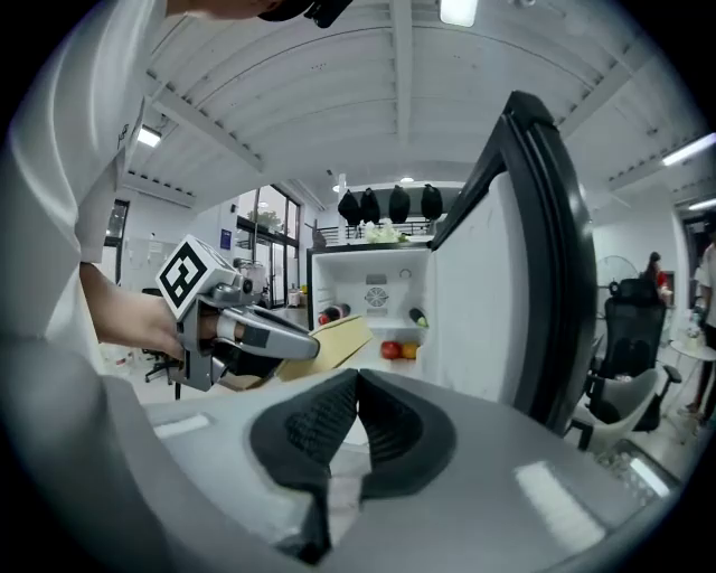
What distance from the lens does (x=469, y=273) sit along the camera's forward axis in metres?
0.197

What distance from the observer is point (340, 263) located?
2.280 ft

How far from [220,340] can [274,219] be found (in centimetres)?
599.6

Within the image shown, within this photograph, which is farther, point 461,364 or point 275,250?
point 275,250

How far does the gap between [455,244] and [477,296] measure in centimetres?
10.9

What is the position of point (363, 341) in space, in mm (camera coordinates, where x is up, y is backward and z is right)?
(-81, -238, 4)

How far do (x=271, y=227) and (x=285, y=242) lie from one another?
0.771 metres

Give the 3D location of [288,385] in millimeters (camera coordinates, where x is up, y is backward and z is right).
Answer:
(-53, -78, -38)

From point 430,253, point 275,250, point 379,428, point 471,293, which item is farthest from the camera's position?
point 275,250

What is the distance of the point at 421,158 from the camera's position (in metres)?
1.771

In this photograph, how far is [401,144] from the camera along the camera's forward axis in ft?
5.347

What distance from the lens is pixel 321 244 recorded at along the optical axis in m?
1.431

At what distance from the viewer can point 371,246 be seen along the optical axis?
0.505 meters

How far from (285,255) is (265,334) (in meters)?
6.008

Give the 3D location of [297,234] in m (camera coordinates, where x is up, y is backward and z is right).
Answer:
(2.013, -6.179, -2.448)

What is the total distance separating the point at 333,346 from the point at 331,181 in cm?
637.7

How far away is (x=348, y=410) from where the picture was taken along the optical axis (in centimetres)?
9.5

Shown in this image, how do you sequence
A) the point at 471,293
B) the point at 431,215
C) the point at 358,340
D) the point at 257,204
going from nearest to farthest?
the point at 471,293, the point at 358,340, the point at 431,215, the point at 257,204

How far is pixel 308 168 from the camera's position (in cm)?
196.8

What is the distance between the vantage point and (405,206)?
3.513ft

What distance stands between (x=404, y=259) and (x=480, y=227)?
0.469 metres

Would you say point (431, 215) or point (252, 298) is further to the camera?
point (431, 215)

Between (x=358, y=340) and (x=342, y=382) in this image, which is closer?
(x=342, y=382)
